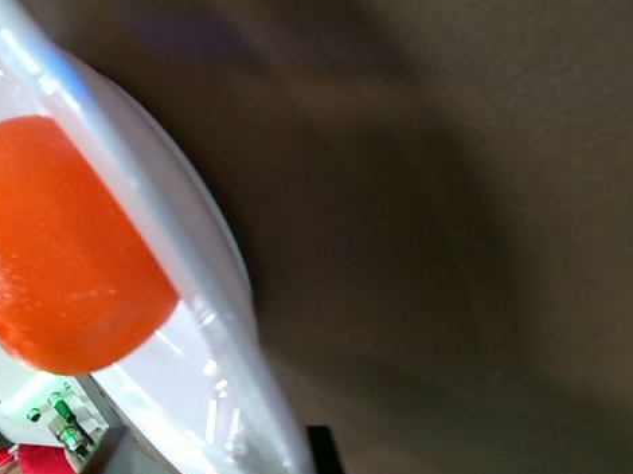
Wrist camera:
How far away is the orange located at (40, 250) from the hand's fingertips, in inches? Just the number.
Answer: 3.4
